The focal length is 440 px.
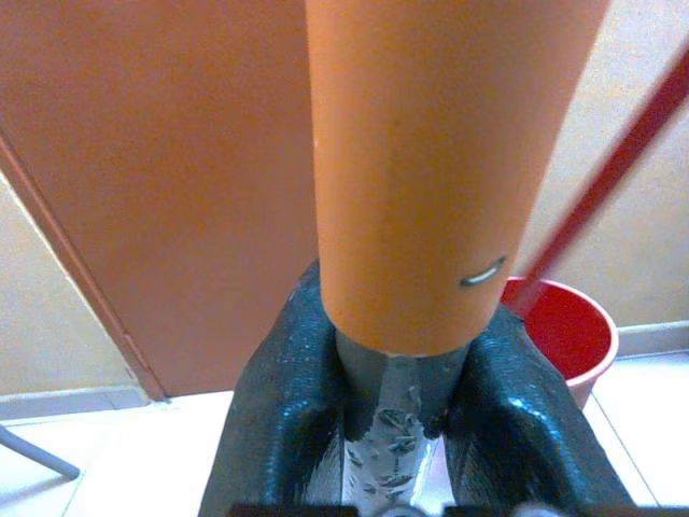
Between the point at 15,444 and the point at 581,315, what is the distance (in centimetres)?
110.7

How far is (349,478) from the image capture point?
9.1 cm

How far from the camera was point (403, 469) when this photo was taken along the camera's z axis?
8.3 cm

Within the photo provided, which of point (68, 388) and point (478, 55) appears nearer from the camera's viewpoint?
point (478, 55)

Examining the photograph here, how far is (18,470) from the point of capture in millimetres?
964

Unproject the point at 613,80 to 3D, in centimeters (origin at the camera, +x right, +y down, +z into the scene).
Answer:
(40.1, -27.4, 66.1)

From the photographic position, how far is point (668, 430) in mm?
840

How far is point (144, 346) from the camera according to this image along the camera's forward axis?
3.126 ft

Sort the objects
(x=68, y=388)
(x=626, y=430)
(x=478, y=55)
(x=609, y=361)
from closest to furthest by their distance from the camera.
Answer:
(x=478, y=55) → (x=609, y=361) → (x=626, y=430) → (x=68, y=388)

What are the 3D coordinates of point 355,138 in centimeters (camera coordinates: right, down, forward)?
(0.1, -1.4, 4.9)

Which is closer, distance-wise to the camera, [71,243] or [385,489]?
[385,489]

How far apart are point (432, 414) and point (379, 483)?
2.8cm

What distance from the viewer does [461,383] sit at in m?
0.068

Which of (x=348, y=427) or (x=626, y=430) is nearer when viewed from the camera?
(x=348, y=427)

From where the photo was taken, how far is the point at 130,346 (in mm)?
950

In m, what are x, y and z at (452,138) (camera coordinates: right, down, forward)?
(0.011, -0.012, 0.045)

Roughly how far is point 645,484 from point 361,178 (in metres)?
0.975

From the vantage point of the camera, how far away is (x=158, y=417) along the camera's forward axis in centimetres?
102.7

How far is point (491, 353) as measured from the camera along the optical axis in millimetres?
64

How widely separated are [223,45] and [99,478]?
2.949 ft

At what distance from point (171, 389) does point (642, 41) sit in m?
1.127

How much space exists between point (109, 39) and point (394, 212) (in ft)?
2.419

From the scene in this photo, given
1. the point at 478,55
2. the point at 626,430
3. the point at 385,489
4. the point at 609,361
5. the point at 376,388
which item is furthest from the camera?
the point at 626,430
